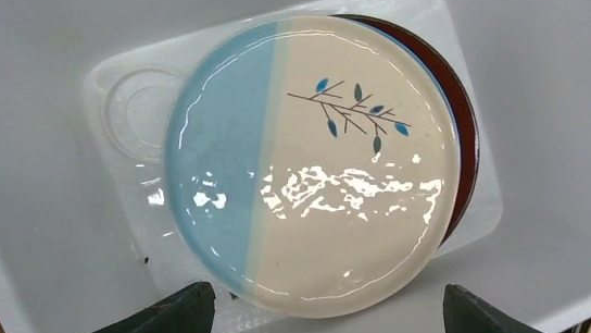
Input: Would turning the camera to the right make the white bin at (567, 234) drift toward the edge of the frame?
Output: No
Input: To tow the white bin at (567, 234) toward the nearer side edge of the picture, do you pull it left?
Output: No
